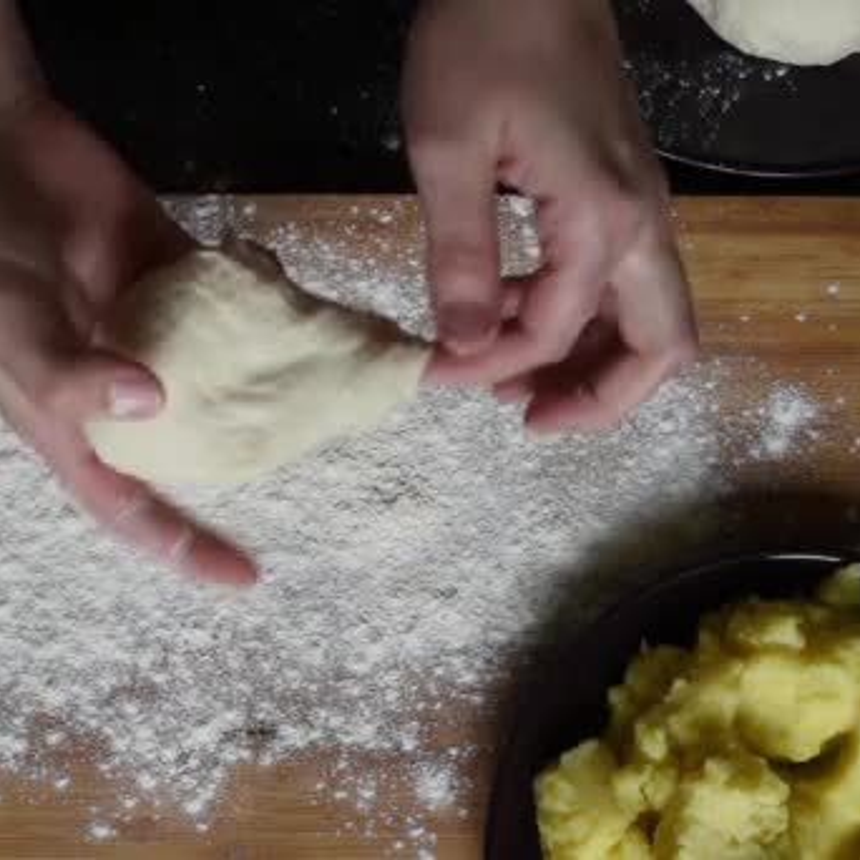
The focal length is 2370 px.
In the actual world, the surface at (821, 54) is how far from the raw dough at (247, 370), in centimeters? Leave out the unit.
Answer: 28.5
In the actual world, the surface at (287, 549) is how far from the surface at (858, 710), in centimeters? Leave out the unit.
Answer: 22.9
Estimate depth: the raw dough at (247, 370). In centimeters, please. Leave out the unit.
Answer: 77.7
